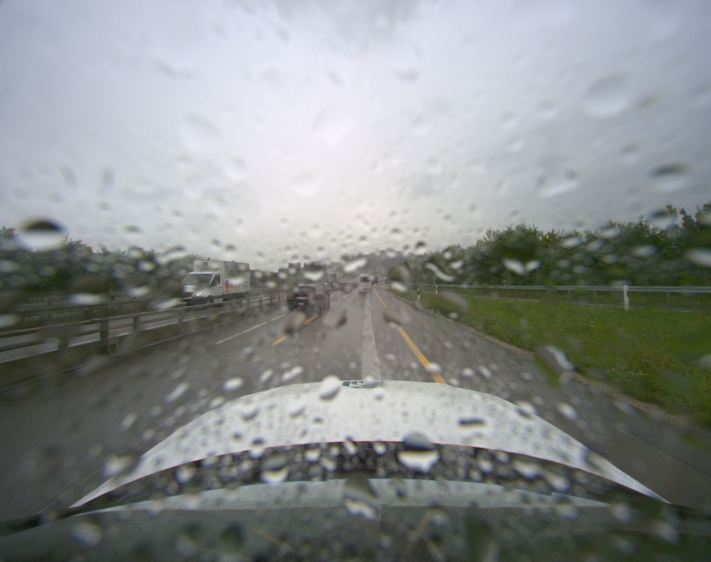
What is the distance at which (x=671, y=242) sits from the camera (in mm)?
17789

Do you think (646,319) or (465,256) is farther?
(465,256)

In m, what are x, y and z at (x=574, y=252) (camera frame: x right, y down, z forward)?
(19.84, -2.42, 24.68)

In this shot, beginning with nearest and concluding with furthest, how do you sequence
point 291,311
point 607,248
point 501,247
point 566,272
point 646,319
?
point 646,319 < point 291,311 < point 607,248 < point 566,272 < point 501,247

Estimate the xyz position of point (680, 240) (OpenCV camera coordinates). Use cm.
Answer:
(2110, -255, 1755)

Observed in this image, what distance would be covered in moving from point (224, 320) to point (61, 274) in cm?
4067

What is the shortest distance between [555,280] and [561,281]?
0.52 metres

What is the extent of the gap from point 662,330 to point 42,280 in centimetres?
5177

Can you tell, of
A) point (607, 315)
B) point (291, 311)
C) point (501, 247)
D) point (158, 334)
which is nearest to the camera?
point (158, 334)

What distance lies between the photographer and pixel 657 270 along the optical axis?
723 inches

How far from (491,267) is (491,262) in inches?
55.1

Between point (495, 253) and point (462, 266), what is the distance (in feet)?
28.5

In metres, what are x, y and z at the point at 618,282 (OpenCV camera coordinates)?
(20.34, 0.25, 20.99)

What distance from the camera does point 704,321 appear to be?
24.0ft

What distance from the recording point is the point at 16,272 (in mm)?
29467

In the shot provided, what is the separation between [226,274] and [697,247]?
98.7 ft

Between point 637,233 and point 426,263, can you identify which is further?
point 426,263

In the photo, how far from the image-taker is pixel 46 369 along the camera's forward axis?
448cm

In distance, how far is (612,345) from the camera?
5.81m

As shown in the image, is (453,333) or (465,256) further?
(465,256)

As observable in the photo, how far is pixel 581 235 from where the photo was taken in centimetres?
2475

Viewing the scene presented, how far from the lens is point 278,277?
15.5 m

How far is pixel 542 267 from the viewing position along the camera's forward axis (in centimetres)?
2740
